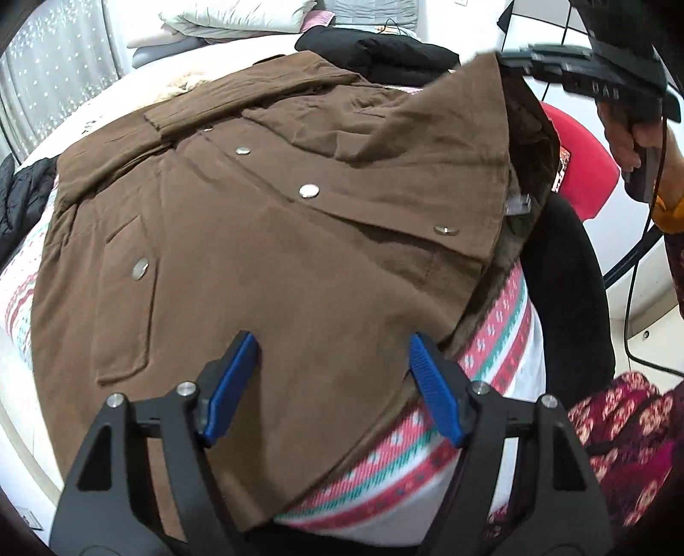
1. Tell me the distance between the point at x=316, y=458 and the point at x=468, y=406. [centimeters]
7.3cm.
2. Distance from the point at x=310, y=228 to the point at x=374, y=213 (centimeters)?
4.5cm.
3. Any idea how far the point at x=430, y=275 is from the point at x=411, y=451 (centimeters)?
9.7cm.
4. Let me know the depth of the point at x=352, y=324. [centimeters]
13.3cm.
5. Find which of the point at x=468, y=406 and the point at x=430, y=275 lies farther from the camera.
The point at x=430, y=275.
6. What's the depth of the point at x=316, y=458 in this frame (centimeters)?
10.0cm.
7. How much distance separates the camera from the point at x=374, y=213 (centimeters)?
17.5cm.
